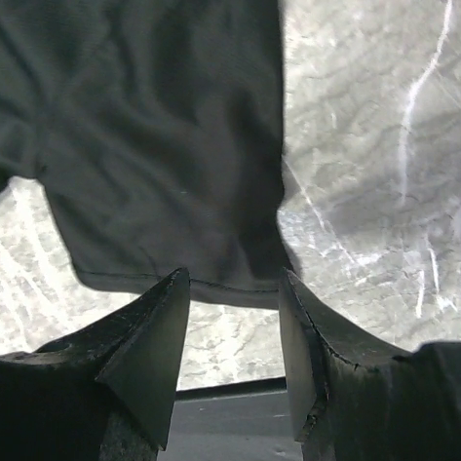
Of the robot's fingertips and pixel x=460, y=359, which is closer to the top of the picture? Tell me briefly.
The robot's fingertips are nearer the top of the picture than pixel x=460, y=359.
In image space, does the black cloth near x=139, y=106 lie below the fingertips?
No.
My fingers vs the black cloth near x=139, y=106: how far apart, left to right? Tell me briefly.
About 1.7 in to the left.
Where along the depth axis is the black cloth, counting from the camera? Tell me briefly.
6.8 in.
